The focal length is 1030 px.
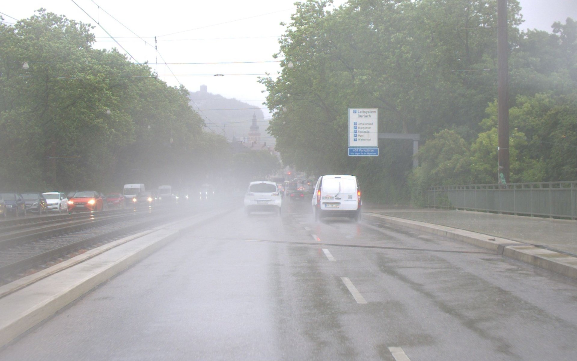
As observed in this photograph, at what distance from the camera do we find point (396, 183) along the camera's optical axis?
76713 millimetres

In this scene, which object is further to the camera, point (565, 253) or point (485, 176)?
point (485, 176)

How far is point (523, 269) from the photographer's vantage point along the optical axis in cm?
1638

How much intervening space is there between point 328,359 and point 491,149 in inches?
1789

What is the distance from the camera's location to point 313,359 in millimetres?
8114

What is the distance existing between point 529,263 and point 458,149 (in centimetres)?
3634

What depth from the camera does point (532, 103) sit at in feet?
187

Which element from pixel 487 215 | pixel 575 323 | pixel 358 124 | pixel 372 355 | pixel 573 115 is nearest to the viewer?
pixel 372 355

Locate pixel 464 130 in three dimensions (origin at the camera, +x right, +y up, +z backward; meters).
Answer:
(10.20, 2.65, -59.01)

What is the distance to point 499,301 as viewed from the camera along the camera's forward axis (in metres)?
12.1

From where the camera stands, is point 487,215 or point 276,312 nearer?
point 276,312

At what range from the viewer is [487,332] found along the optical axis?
9713mm

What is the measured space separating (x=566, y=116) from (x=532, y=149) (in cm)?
240

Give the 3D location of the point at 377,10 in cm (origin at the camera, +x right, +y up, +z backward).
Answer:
(593, 1079, -6722)

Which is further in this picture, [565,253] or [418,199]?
[418,199]

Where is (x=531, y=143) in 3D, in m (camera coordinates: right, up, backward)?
(12.70, 1.73, -53.34)

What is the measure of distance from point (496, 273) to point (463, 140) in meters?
42.3

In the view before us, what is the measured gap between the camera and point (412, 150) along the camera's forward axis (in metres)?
69.0

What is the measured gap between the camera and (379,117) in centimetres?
6634

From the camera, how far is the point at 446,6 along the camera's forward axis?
6804 cm

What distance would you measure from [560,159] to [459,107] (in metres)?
16.9

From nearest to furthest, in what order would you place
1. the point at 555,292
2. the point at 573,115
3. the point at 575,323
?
1. the point at 575,323
2. the point at 555,292
3. the point at 573,115

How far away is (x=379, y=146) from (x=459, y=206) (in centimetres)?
1542
